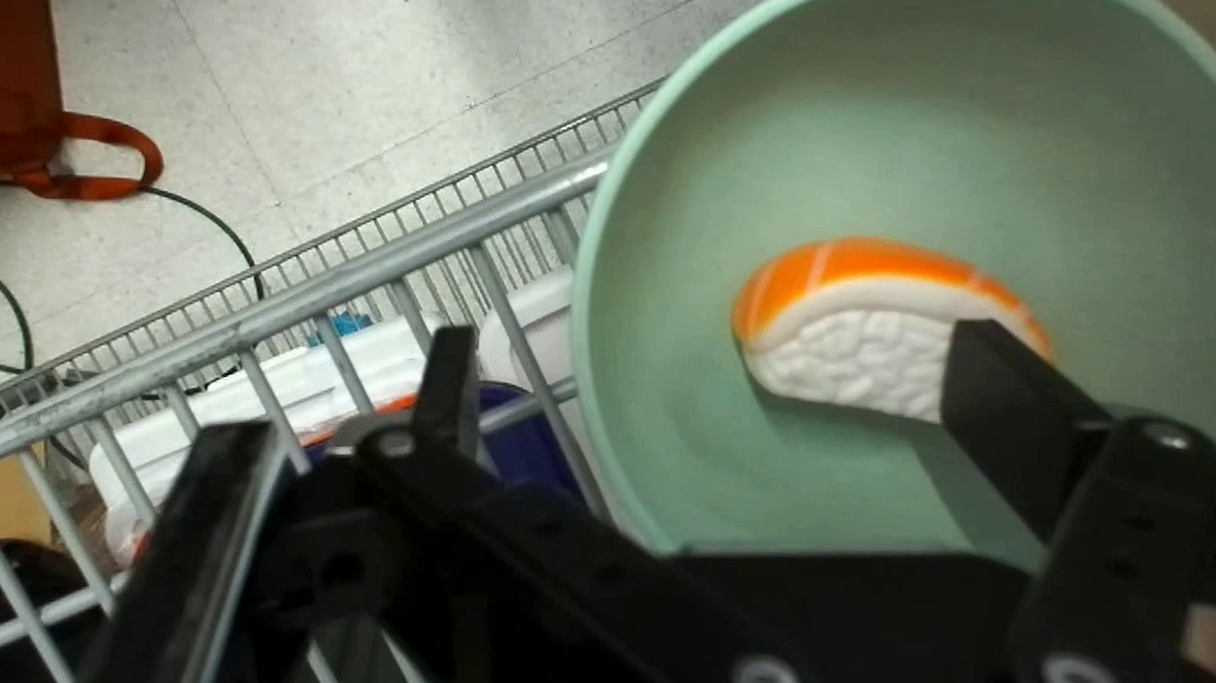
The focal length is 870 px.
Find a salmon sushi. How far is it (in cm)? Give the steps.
Position in the image: (852, 304)
Opposite edges: (879, 410), (906, 244)
Size in the image = sqrt((906 - 879)^2 + (410 - 244)^2) = 168 px
Actual size: about 3.3 cm
Distance = focal length * actual size / size in the image = 870 * 3.3 / 168 = 17.1 cm
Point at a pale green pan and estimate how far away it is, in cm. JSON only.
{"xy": [968, 103], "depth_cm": 15.3}
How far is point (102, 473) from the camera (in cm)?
63.2
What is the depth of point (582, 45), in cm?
87.8
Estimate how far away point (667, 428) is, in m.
0.178
